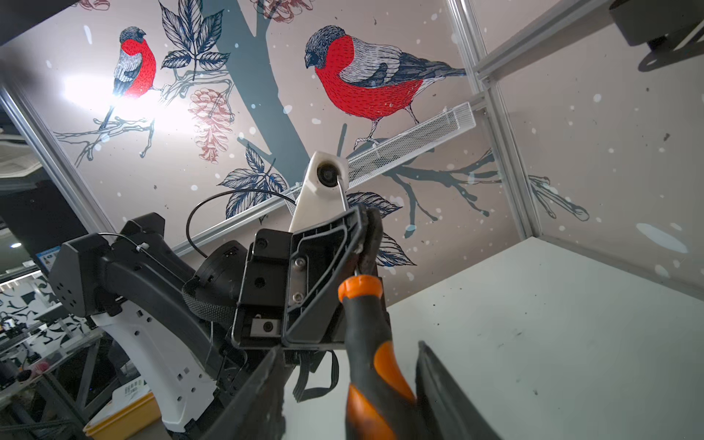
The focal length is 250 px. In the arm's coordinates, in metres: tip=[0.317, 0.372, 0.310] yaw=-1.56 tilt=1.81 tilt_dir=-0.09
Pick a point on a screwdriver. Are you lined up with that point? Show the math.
Screwdriver: pixel (367, 331)
Going straight down, the gripper lands at: (348, 357)
Gap right in the picture ≈ 0.011 m
Gap up in the picture ≈ 0.000 m
Picture right, in the arm's axes = (cos(yaw), sin(yaw)) = (cos(-1.56), sin(-1.56)) = (0.011, -1.000)
Picture up, in the arm's axes = (-sin(yaw), cos(yaw)) = (1.000, 0.011)
Move = gap right × picture right + gap up × picture up = 0.011 × (0.011, -1.000) + 0.000 × (1.000, 0.011) = (0.000, -0.011) m
Target = tip + move = (0.317, 0.372) + (0.000, -0.011) = (0.317, 0.361) m
Distance to move = √(0.000² + (-0.011)²) = 0.011 m
Lined up (within 0.02 m)? 0.011 < 0.02, so yes
